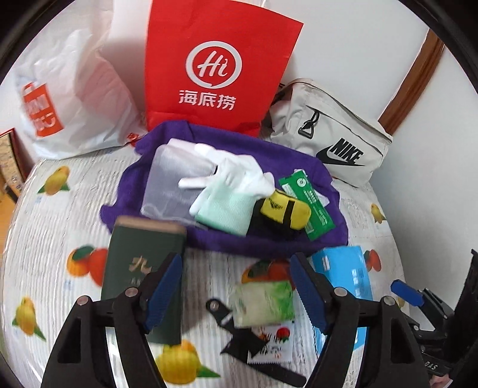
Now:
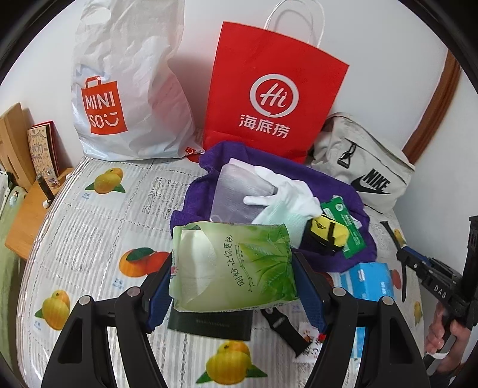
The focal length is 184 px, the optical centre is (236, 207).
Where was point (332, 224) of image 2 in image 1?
[290, 202]
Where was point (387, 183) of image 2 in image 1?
[360, 154]
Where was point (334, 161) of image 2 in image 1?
[294, 132]
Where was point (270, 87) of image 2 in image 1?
[208, 55]
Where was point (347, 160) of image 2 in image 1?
[310, 130]
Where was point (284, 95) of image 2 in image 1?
[225, 62]
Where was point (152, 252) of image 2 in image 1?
[93, 249]
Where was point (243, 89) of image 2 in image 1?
[179, 62]
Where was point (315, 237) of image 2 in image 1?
[267, 219]
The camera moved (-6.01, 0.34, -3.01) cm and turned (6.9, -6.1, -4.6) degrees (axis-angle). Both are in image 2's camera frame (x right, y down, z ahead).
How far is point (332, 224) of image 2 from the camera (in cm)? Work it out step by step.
In image 1: (290, 202)
Lens distortion: too large to triangulate
Depth ≈ 30.6 cm
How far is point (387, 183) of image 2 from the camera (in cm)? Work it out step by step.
In image 1: (360, 154)
Lens distortion: too large to triangulate
Depth ≈ 35.6 cm
